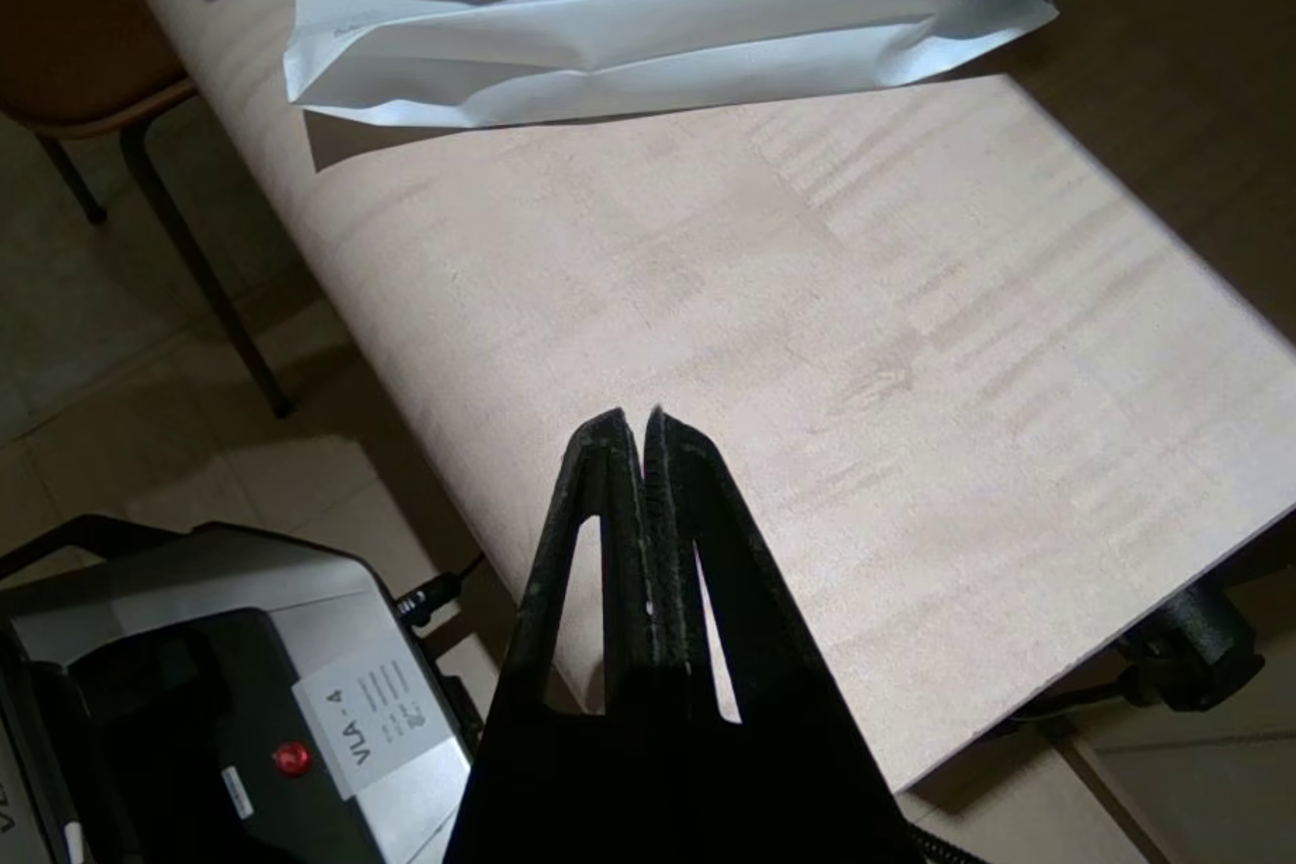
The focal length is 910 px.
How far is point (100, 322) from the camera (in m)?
1.201
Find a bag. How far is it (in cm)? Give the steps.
Position in the image: (643, 33)
Edge pixels: (287, 45), (1002, 45)
Apparent size = 1002 − 287 = 715 px
Real size ≈ 21.8 cm
Distance from the camera = focal length × real size ÷ apparent size = 910 × 21.8 ÷ 715 = 27.7 cm
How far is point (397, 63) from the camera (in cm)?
26.5
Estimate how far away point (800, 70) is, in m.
0.278
